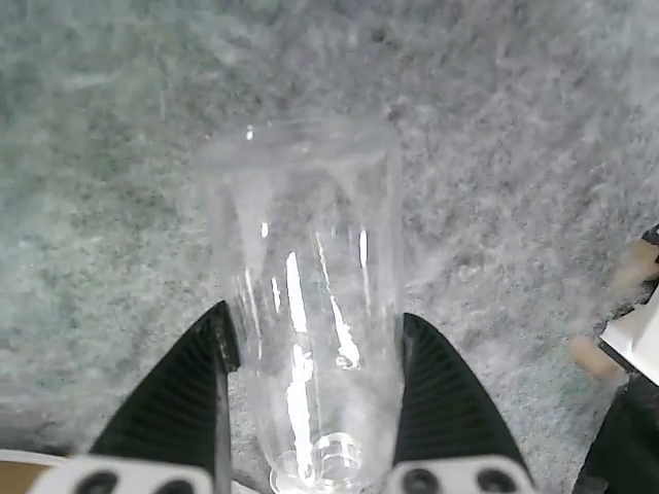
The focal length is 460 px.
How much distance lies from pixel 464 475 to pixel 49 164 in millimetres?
126

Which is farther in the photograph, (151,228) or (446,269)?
(446,269)

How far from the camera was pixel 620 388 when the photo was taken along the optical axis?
25.2cm

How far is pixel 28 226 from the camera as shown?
0.132 metres

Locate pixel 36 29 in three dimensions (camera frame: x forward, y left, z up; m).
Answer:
(0.112, 0.073, 0.053)

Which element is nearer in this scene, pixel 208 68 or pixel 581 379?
pixel 208 68

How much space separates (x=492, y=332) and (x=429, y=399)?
0.119 m

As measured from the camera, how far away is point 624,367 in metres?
0.244

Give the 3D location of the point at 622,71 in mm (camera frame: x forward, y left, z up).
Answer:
(162, -99, 62)

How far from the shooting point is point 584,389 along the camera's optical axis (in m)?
0.242

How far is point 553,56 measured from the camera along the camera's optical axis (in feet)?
0.501

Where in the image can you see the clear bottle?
[304,237]

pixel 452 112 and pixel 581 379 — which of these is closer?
pixel 452 112

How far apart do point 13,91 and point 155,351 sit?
90 millimetres

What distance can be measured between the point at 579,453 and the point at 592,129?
194 mm

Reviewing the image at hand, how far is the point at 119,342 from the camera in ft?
0.511

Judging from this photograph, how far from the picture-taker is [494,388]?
0.220 meters

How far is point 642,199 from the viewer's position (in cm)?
19.1
